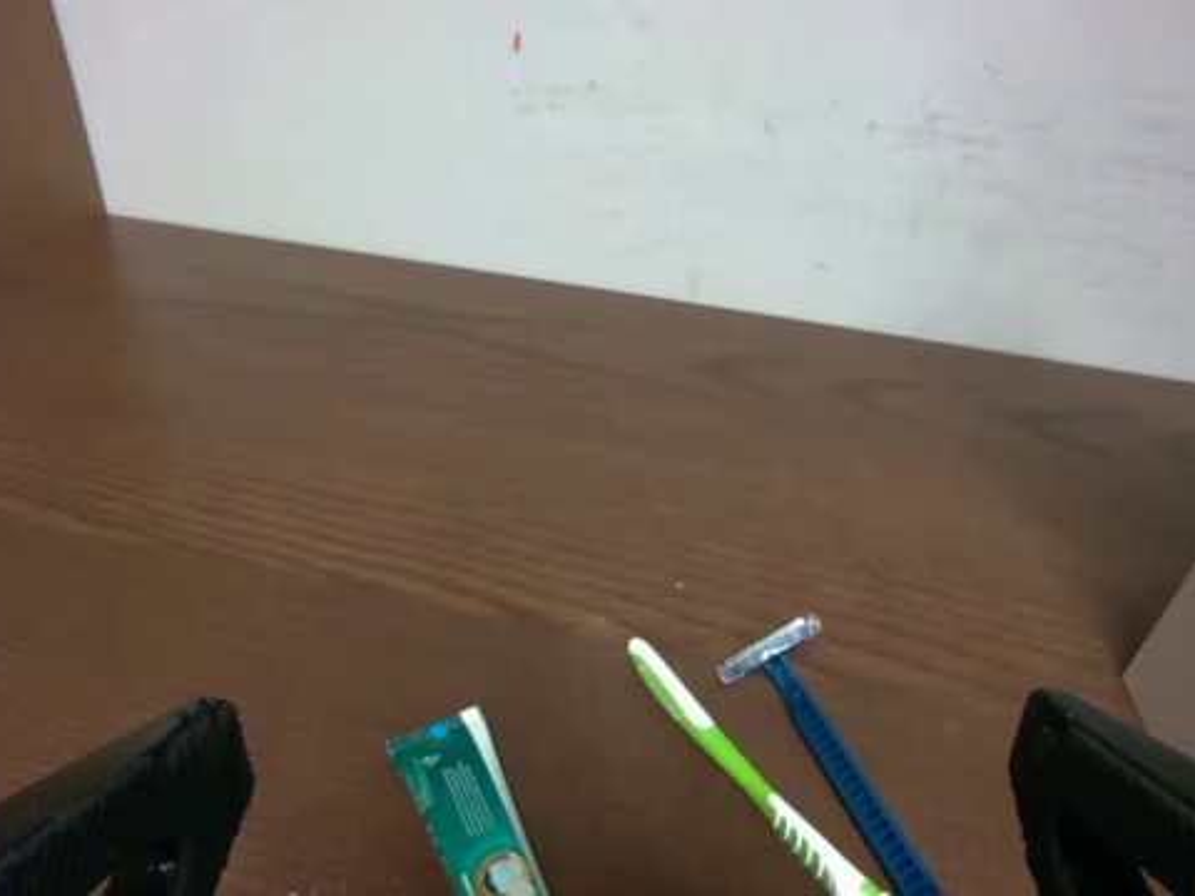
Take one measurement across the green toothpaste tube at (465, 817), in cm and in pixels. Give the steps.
Actual span: about 2.6 cm
Endpoints: (431, 832), (512, 799)
Apparent span = sqrt((512 - 431)^2 + (832 - 799)^2) = 87 px
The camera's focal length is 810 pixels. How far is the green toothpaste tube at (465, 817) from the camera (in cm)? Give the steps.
Depth = focal length * actual span / apparent span = 810 * 2.6 / 87 = 24.2 cm
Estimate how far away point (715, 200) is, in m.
0.569
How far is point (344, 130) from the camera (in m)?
0.593
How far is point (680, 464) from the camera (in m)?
0.437
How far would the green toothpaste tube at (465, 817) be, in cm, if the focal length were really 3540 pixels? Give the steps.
Depth = focal length * actual span / apparent span = 3540 * 2.6 / 87 = 105.8 cm
